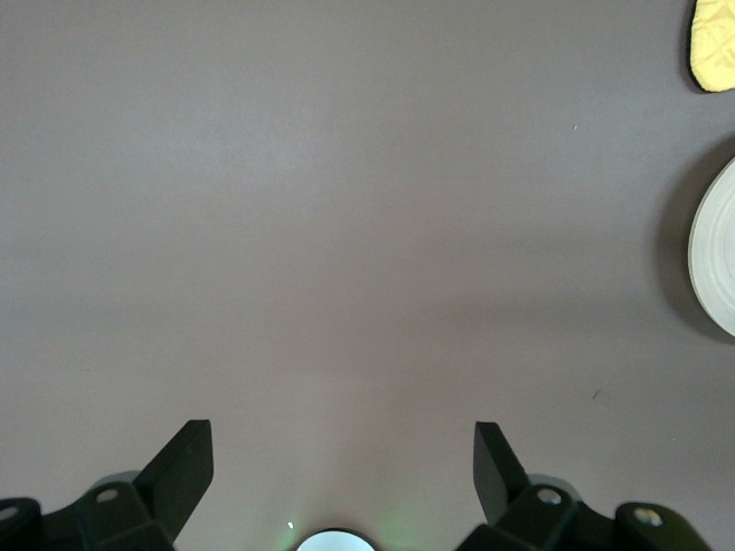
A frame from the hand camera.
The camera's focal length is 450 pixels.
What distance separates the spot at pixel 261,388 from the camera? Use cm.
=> That's 67.3 cm.
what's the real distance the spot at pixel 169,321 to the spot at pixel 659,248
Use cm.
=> Around 70.2 cm, point to point.
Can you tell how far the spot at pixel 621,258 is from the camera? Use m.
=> Somewhere near 0.607 m.
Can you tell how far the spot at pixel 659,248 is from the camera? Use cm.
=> Somewhere near 60.1 cm.
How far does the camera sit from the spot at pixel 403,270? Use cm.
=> Depth: 62.4 cm.
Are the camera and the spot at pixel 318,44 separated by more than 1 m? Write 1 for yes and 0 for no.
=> 0
